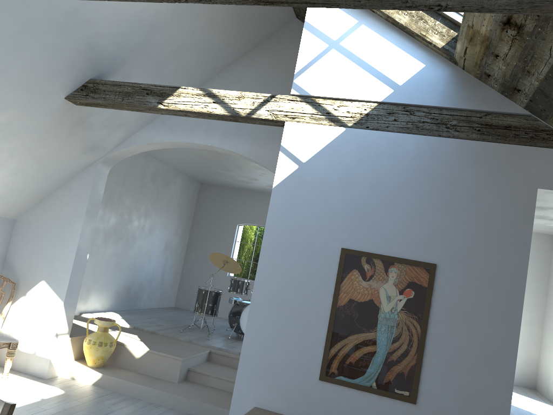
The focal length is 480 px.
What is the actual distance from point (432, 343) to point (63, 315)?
447cm

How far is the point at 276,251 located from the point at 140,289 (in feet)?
20.5

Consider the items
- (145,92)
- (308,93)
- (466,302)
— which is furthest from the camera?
(145,92)

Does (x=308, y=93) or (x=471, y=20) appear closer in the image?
(x=471, y=20)

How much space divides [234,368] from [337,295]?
3.60 meters

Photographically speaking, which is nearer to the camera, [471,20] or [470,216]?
[471,20]

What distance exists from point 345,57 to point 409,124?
0.82m

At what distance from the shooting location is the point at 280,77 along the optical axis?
5.65m

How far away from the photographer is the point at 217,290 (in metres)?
8.48

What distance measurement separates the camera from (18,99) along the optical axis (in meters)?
4.54

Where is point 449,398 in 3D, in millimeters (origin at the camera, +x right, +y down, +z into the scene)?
(1261, 1391, 3490)

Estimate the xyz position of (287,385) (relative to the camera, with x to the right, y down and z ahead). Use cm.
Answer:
(8, 141, 380)

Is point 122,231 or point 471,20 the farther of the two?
point 122,231

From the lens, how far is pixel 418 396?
354cm

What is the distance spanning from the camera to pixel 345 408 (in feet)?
12.0

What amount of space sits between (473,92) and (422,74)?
0.43 m

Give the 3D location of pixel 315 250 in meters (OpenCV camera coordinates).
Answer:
(0.32, 0.35, 3.92)

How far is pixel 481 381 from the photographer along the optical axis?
136 inches

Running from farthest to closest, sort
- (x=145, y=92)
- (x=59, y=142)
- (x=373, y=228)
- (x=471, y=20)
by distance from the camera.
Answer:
(x=59, y=142)
(x=145, y=92)
(x=373, y=228)
(x=471, y=20)

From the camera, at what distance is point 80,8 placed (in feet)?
13.3

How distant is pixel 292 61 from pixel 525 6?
3.83 metres

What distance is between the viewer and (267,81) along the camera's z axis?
5692 millimetres

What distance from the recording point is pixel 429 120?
12.7 feet
